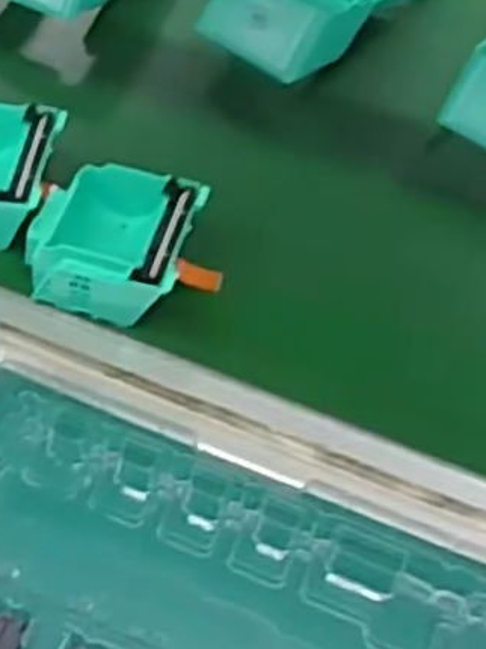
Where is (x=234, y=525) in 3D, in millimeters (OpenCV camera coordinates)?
(-4, 88, 413)

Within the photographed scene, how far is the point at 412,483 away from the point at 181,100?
283 millimetres

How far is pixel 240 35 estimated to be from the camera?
1.866 feet

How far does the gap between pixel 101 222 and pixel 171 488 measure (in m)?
0.154

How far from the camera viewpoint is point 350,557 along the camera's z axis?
399 millimetres

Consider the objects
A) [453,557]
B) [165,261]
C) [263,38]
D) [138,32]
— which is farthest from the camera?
[138,32]

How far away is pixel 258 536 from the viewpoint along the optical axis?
409mm

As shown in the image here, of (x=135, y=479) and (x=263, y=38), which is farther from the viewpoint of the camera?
(x=263, y=38)

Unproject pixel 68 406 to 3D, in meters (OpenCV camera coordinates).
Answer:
(-0.079, 0.037, 0.422)

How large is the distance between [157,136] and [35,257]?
14.9 cm

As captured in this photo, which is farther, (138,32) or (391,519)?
(138,32)

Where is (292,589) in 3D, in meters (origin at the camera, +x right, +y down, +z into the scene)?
(0.021, 0.112, 0.401)

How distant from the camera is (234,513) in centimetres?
41.5

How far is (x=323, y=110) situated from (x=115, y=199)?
172 millimetres

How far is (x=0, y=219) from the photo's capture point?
47.8 centimetres

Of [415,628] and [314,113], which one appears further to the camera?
[314,113]

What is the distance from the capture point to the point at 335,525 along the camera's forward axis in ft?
1.314

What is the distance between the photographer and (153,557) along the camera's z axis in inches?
15.99

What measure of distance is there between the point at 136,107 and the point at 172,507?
270 millimetres

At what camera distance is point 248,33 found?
0.565m

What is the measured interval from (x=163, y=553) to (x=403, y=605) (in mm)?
104

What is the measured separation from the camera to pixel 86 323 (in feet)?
1.554

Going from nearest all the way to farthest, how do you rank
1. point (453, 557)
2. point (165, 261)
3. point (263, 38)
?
point (453, 557) → point (165, 261) → point (263, 38)
